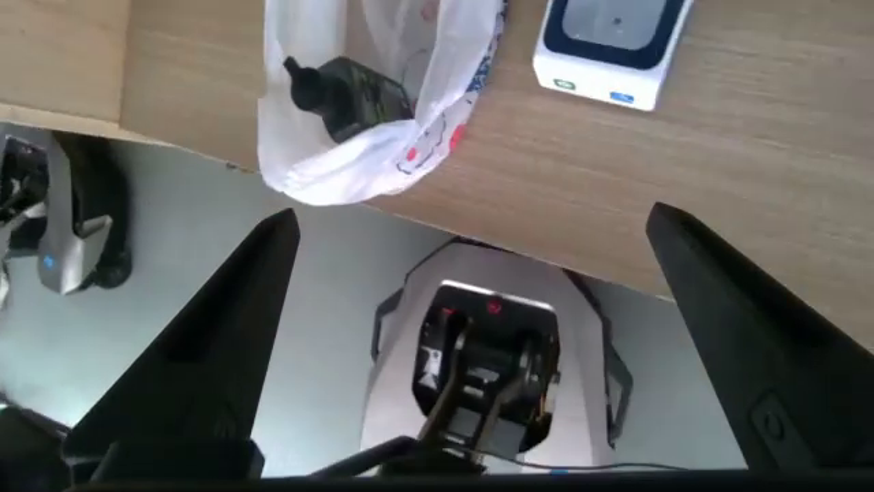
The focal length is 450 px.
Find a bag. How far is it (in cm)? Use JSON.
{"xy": [328, 168], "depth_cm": 35.3}
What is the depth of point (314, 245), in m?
1.36
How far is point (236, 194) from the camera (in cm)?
146.9
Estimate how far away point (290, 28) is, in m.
0.40
